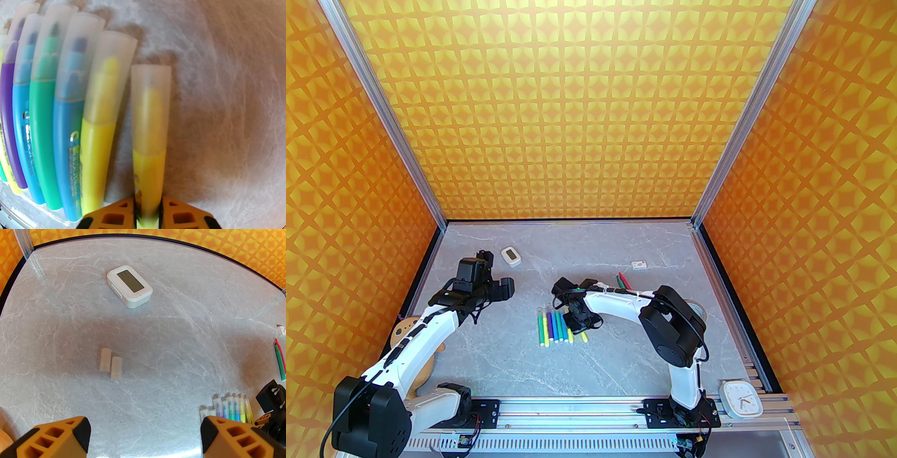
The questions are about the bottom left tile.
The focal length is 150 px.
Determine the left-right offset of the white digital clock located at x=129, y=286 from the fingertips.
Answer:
8 millimeters left.
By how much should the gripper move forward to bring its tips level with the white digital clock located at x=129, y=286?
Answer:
213 millimeters.
